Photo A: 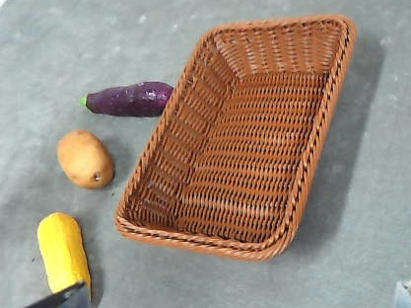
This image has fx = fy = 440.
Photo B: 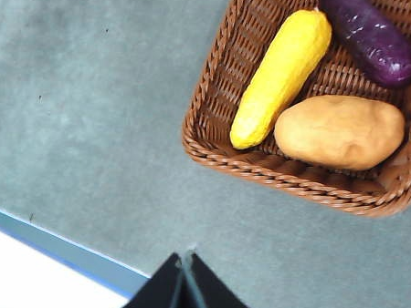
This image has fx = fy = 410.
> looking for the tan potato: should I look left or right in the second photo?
right
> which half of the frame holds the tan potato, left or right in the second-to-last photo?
left
